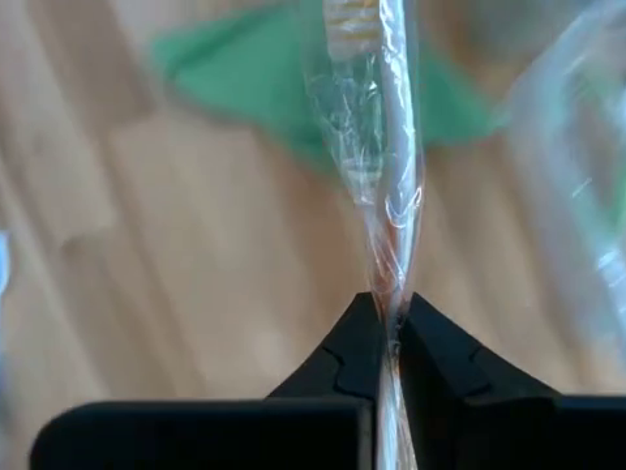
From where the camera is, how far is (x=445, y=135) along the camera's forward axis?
0.724 ft

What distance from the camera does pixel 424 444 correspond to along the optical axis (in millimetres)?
73

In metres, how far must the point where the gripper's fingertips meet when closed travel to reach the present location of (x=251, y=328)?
0.158

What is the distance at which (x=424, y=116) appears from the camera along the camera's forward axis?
0.736 ft

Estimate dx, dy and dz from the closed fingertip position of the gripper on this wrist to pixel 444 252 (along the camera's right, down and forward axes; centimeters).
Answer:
(6.2, -0.7, 15.0)

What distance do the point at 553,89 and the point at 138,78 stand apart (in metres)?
0.249

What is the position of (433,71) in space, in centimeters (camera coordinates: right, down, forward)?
(6.9, -9.4, 23.6)

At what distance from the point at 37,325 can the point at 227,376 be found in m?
0.107

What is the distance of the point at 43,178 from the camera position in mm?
244

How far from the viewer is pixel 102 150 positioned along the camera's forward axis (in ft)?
0.807

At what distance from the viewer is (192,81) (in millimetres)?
231

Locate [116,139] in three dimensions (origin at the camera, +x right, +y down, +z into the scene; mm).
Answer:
(-110, -54, 247)

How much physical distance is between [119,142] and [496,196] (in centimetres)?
22.8

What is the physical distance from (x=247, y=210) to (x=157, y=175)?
0.177ft

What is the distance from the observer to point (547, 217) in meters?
0.246

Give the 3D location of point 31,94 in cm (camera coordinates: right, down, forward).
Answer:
(-15.3, -7.7, 24.4)

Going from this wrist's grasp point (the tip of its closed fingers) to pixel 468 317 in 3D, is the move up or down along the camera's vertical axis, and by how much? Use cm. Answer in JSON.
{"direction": "down", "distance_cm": 3.4}

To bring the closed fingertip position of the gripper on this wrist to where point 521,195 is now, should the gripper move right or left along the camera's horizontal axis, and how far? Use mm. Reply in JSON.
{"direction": "right", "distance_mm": 113}

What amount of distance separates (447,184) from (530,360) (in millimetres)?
126

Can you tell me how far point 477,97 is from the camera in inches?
9.04

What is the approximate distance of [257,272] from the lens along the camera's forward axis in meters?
0.251

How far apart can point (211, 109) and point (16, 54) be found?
0.351 ft
